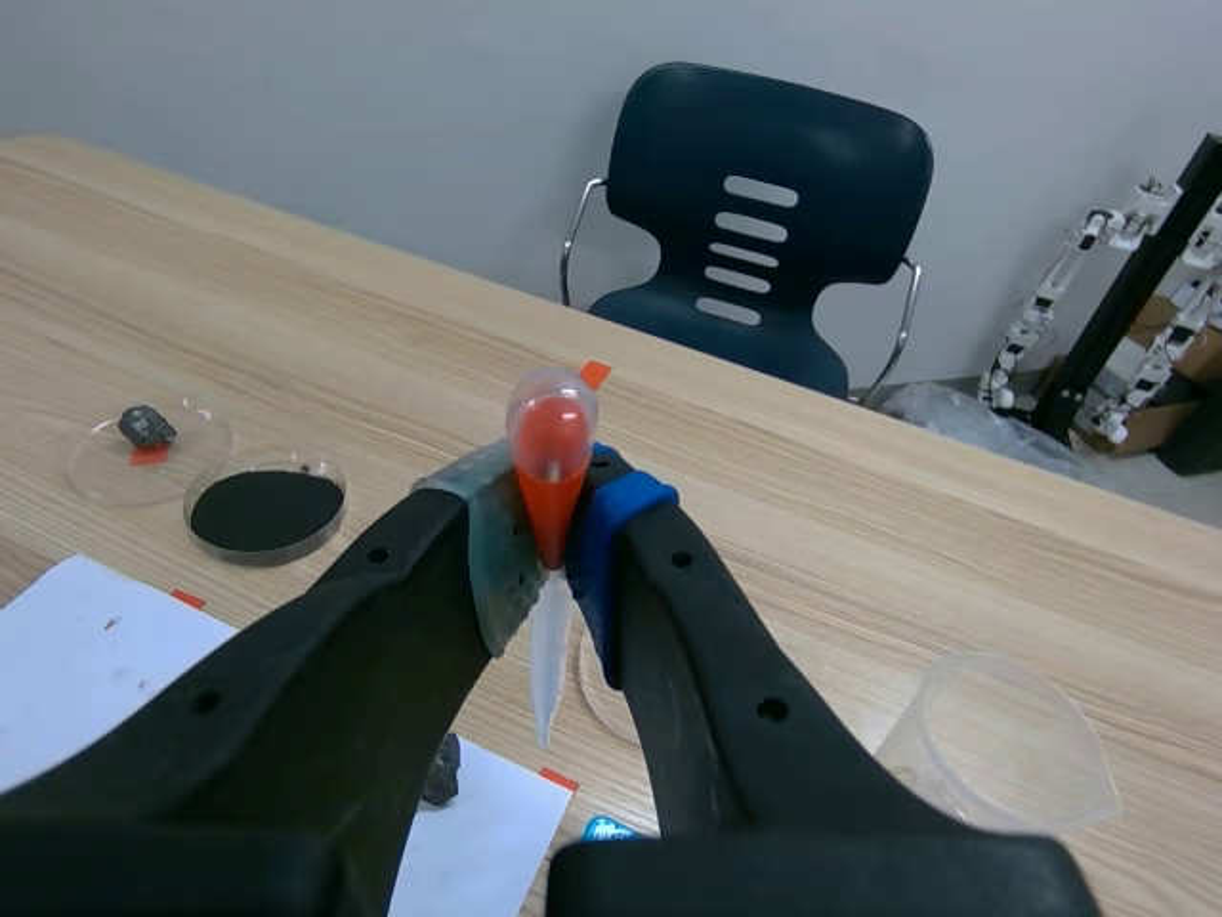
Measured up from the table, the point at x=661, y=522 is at 28 cm.
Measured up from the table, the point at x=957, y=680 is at 9 cm.
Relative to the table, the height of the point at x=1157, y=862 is 0 cm.
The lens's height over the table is 35 cm.
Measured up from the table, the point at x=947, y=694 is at 9 cm.
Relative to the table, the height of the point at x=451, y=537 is 27 cm.
